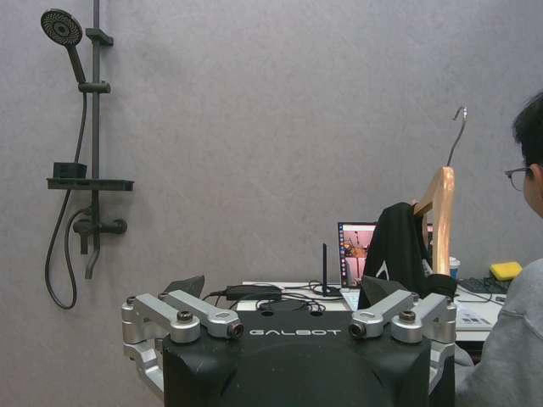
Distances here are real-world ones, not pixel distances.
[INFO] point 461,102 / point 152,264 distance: 138 centimetres
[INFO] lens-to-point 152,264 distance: 132 centimetres
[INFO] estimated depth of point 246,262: 132 centimetres
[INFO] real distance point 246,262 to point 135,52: 93 centimetres
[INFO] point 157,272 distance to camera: 132 centimetres
